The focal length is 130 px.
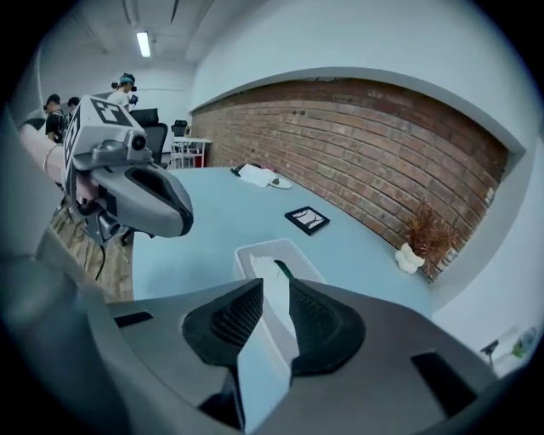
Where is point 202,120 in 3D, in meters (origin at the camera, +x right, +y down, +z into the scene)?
(-1.548, -2.119, 2.222)

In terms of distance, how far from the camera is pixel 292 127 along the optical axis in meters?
0.758

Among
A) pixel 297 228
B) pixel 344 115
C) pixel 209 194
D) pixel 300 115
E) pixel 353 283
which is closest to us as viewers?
pixel 353 283

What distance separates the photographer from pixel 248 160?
1.195 metres

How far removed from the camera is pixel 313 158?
0.711m

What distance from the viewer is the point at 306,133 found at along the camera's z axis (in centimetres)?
70.1

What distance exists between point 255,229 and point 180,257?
19.9 centimetres

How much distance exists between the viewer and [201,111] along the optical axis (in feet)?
7.349

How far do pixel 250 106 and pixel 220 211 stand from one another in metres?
1.236

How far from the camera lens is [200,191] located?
0.455m

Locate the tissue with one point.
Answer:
(270,274)

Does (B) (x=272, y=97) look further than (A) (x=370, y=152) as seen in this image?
Yes

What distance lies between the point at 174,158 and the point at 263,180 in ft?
7.967

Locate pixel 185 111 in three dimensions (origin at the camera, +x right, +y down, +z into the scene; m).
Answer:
(-2.518, -3.022, 2.649)

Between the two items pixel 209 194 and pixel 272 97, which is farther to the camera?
pixel 272 97

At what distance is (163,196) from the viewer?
0.106 meters

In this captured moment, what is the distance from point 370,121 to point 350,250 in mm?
596

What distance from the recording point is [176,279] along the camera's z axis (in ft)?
0.616
